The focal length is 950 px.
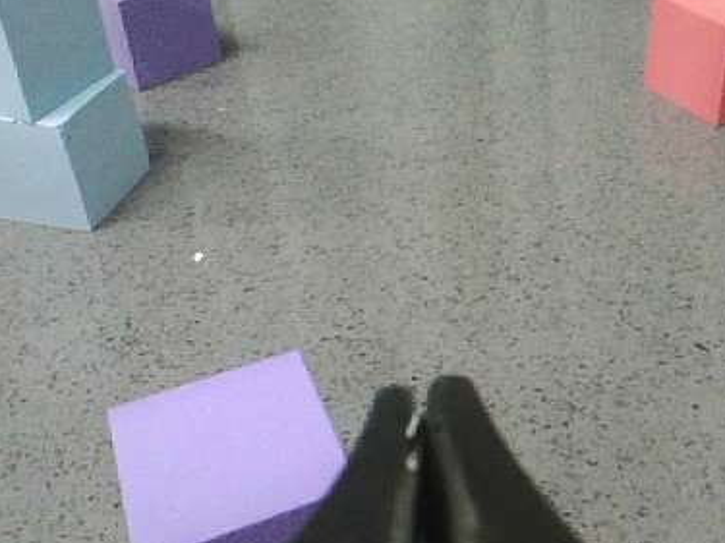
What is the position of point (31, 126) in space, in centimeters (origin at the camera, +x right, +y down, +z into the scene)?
(-15.3, -6.8, 45.1)

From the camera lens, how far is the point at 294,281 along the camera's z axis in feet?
1.446

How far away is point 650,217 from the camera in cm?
45.7

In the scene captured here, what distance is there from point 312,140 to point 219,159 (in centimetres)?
5.3

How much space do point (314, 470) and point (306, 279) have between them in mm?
174

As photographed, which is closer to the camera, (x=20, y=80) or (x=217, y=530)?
(x=217, y=530)

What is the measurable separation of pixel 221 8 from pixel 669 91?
0.334 m

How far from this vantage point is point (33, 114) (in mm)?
448

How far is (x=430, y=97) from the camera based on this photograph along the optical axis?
568mm

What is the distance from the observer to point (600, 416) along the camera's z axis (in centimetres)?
36.2

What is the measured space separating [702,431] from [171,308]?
230mm

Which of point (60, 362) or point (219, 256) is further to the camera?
point (219, 256)

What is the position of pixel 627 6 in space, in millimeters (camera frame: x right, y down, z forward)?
(187, -186, 650)

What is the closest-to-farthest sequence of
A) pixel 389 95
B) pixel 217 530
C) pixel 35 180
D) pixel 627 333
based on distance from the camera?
pixel 217 530, pixel 627 333, pixel 35 180, pixel 389 95

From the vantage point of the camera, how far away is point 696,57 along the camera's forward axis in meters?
0.511

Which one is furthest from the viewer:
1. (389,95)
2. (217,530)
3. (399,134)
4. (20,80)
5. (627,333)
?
(389,95)

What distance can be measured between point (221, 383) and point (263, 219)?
7.31 inches

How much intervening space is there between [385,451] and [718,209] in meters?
0.402

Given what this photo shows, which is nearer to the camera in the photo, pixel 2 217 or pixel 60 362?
pixel 60 362

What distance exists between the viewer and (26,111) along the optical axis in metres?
0.445

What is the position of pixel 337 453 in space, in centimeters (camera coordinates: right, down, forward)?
(-0.7, 5.2, 28.0)

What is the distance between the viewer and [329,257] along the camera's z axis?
1.486 ft

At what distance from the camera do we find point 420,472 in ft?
0.314
